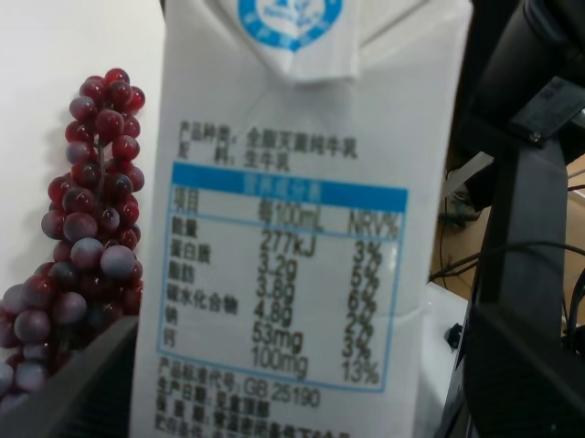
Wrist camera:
- As seen in the photo, which lies farther from the camera: point (76, 250) or point (319, 172)?
- point (76, 250)
- As seen in the photo, which lies farther from the camera: point (37, 196) or point (163, 345)?
- point (37, 196)
- As seen in the photo, which lies farther from the camera: point (91, 78) or the grey printed panel seen at (292, 229)?
- point (91, 78)
- I'm checking: point (228, 324) further than 200 mm from the camera?
- no
- Could you estimate how far point (176, 48) is from the camera?
- approximately 86 mm
- In three-dimensional space, how far apart are the grey printed panel seen at (292, 229) and point (228, 324)?
- approximately 18 mm
- need distance point (37, 196) to point (76, 250)
- approximately 86 mm
